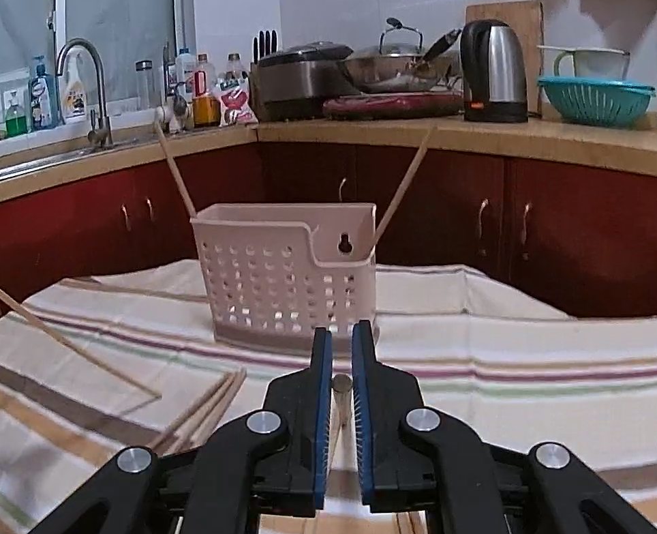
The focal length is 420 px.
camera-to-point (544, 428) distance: 29.7 cm.
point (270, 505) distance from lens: 6.6 cm.
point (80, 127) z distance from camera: 123.3 cm.
